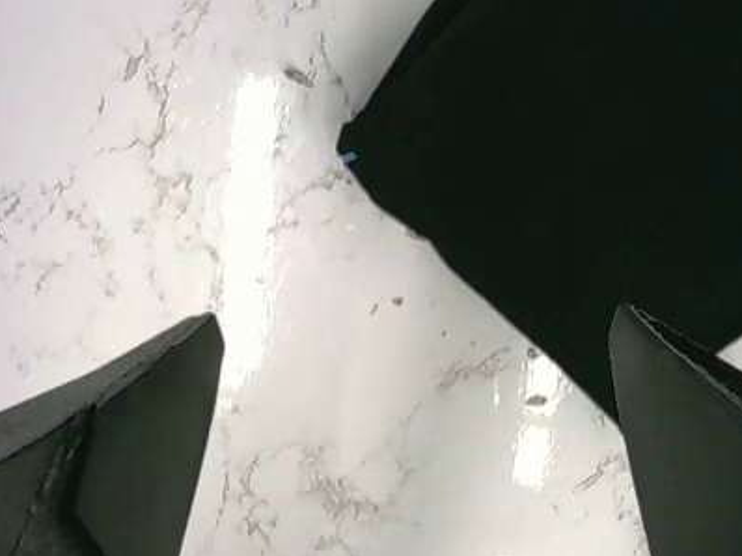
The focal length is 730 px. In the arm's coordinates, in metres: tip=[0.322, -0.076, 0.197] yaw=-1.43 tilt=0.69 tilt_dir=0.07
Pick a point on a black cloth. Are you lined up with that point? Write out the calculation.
Black cloth: at (714, 55)
Where the gripper would land, going straight down: (393, 205)
Gap right in the picture ≈ 0.141 m
Gap up in the picture ≈ 0.065 m
Picture right, in the arm's axes = (cos(yaw), sin(yaw)) = (cos(-1.43), sin(-1.43)) = (0.140, -0.990)
Picture up, in the arm's axes = (-sin(yaw), cos(yaw)) = (0.990, 0.140)
Move = gap right × picture right + gap up × picture up = 0.141 × (0.140, -0.990) + 0.065 × (0.990, 0.140) = (0.084, -0.130) m
Target = tip + move = (0.322, -0.076) + (0.084, -0.130) = (0.406, -0.206) m
Distance to move = √(0.084² + (-0.130)²) = 0.155 m
Lined up (within 0.02 m)? 0.155 ≥ 0.02, so no
